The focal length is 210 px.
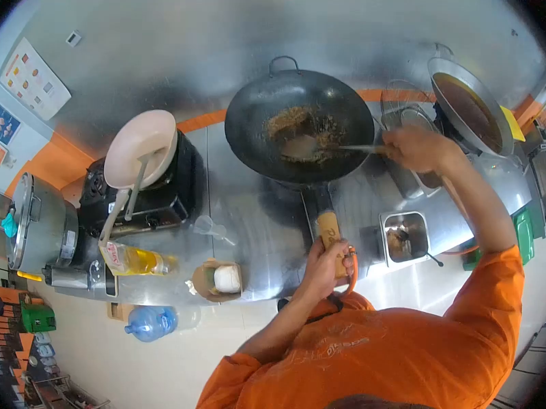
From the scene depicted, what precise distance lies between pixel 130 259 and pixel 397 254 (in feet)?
2.733

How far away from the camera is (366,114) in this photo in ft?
1.660

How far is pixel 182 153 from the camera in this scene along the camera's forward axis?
26.32 inches

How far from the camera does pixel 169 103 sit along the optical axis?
29.92 inches

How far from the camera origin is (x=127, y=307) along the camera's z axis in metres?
1.157

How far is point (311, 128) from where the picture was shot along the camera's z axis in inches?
23.95

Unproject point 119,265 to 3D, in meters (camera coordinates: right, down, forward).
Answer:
(-0.425, 0.171, 0.448)

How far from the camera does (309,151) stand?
569mm

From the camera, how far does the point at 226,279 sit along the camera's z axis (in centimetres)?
56.6

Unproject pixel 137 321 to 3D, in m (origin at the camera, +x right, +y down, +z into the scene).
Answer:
(-0.930, 0.810, 1.047)

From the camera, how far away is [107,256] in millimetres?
424

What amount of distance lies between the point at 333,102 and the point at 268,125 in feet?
0.723

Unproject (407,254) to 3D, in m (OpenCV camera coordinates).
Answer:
(0.446, 0.165, 0.575)

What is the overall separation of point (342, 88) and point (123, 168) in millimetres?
734

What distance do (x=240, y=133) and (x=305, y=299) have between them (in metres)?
0.424

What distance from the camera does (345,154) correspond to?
0.545 meters
